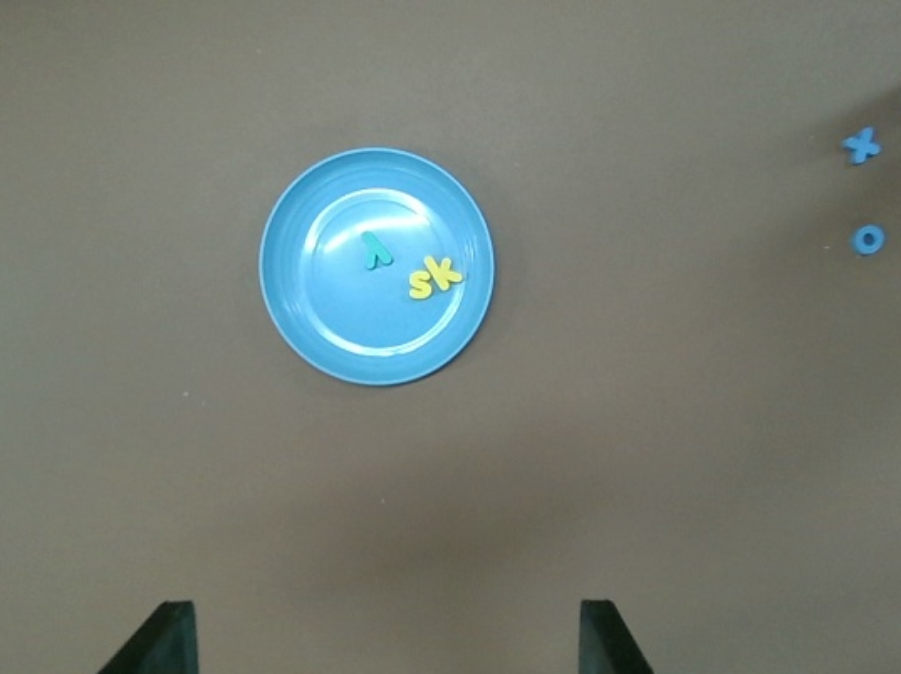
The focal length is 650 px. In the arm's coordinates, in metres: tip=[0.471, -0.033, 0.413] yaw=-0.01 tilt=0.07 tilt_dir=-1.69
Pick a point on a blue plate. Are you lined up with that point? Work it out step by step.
Blue plate: at (376, 260)
Spot straight below the gripper: (422, 370)
Offset right in the picture ≈ -0.038 m
Offset up in the picture ≈ 0.095 m
Picture right, in the arm's axes = (cos(yaw), sin(yaw)) = (cos(-0.01), sin(-0.01)) = (1.000, -0.010)
Picture up, in the arm's axes = (-sin(yaw), cos(yaw)) = (0.010, 1.000)
Move = offset right × picture right + offset up × picture up = -0.038 × (1.000, -0.010) + 0.095 × (0.010, 1.000) = (-0.037, 0.095) m
Goal = tip + move = (0.471, -0.033) + (-0.037, 0.095) = (0.434, 0.062) m
Length of the move = √((-0.037)² + 0.095²) = 0.102 m
Lined up (within 0.02 m)? 0.102 ≥ 0.02, so no
